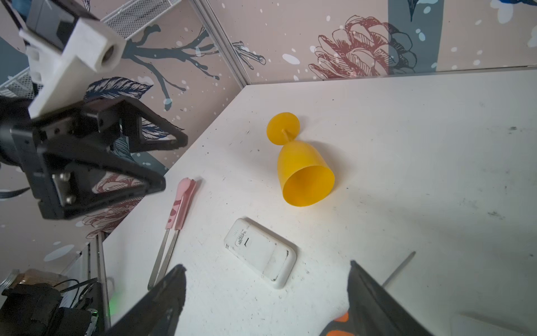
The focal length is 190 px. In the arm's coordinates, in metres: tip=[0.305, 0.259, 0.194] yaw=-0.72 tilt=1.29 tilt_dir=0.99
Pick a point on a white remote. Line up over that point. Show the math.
White remote: pixel (267, 256)
Where the gripper would land: (332, 322)
Error right in the picture ≈ -0.078 m
Error up in the picture ≈ 0.079 m
Picture right, in the arm's axes = (cos(yaw), sin(yaw)) = (cos(-0.72), sin(-0.72)) = (0.752, -0.659)
Picture up, in the arm's axes = (-sin(yaw), cos(yaw)) = (0.659, 0.752)
Move = error right · picture right + error up · picture up = -0.078 · (0.752, -0.659) + 0.079 · (0.659, 0.752) = (-0.007, 0.111) m
New position = tip + move = (0.305, 0.259) + (-0.007, 0.111) = (0.298, 0.370) m
Length of the move = √((-0.007)² + 0.111²) = 0.111 m
Lined up before the move (within 0.02 m)? 0.111 ≥ 0.02, so no
